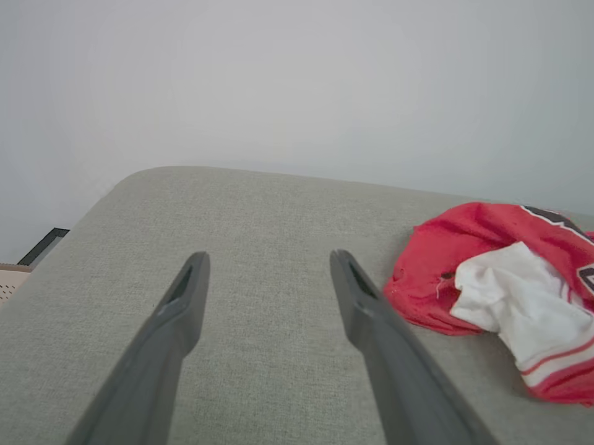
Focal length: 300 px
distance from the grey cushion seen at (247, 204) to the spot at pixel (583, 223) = 47.3 centimeters
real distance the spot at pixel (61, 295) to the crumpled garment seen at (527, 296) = 39.4 centimeters
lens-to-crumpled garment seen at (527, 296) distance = 23.8 centimeters
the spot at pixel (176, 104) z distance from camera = 54.5 centimeters
